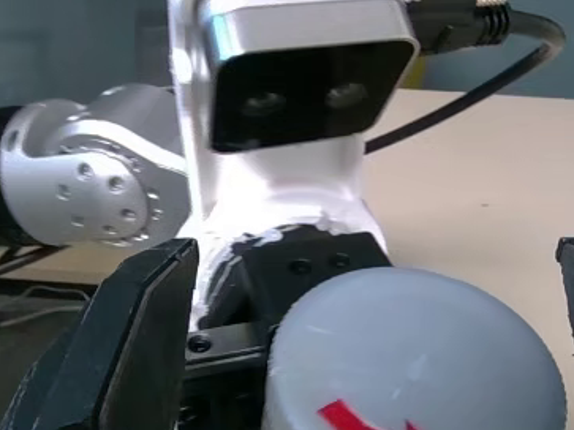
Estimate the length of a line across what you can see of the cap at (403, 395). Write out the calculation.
Actual span: about 4.7 cm
Opposite edges: (266, 389), (565, 403)
Span in the image = sqrt((565 - 266)^2 + (403 - 389)^2) = 299 px
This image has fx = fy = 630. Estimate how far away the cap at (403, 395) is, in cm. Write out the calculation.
Distance from the camera = focal length * actual span / span in the image = 630 * 4.7 / 299 = 9.9 cm
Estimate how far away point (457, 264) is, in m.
0.413
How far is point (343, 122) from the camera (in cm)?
14.7
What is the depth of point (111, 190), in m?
0.208
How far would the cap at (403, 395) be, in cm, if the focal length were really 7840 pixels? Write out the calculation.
Distance from the camera = focal length * actual span / span in the image = 7840 * 4.7 / 299 = 123.2 cm
